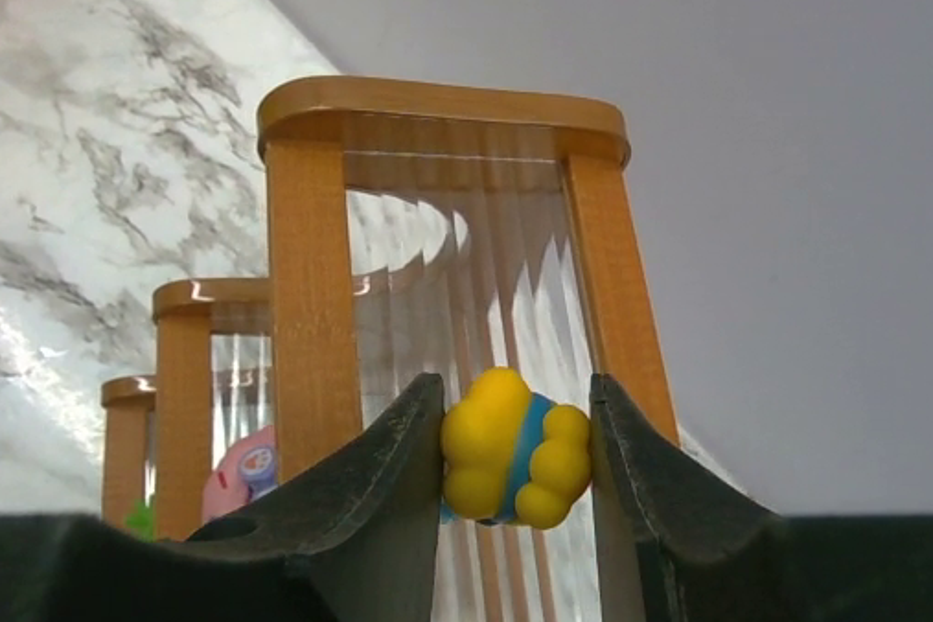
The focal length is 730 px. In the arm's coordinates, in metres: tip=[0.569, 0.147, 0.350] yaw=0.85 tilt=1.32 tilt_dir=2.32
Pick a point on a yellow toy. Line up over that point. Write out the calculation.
Yellow toy: at (516, 449)
Spot straight below the gripper: (518, 391)
Error right in the picture ~ -0.004 m
Error up in the picture ~ -0.014 m
Picture right, in the arm's axes = (cos(yaw), sin(yaw)) = (cos(0.85), sin(0.85)) = (0.660, 0.751)
Picture up, in the arm's axes = (-sin(yaw), cos(yaw)) = (-0.751, 0.660)
Move = error right * picture right + error up * picture up = -0.004 * (0.660, 0.751) + (-0.014) * (-0.751, 0.660) = (0.008, -0.012) m
New position = tip + move = (0.569, 0.147) + (0.008, -0.012) = (0.577, 0.135) m
Length of the move = sqrt(0.008**2 + (-0.012)**2) = 0.014 m
Lined up already (within 0.02 m)? 0.014 < 0.02, so yes
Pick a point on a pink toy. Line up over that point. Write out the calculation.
Pink toy: at (241, 477)
Spot straight below the gripper: (518, 391)
Error right in the picture ~ -0.056 m
Error up in the picture ~ 0.006 m, ignoring height (the point only appears below the landing spot because of the viewpoint)
Picture right, in the arm's axes = (cos(yaw), sin(yaw)) = (cos(0.85), sin(0.85)) = (0.660, 0.751)
Picture up, in the arm's axes = (-sin(yaw), cos(yaw)) = (-0.751, 0.660)
Move = error right * picture right + error up * picture up = -0.056 * (0.660, 0.751) + 0.006 * (-0.751, 0.660) = (-0.041, -0.038) m
New position = tip + move = (0.569, 0.147) + (-0.041, -0.038) = (0.528, 0.109) m
Length of the move = sqrt((-0.041)**2 + (-0.038)**2) = 0.056 m
Lined up already (within 0.02 m)? 0.056 >= 0.02, so no
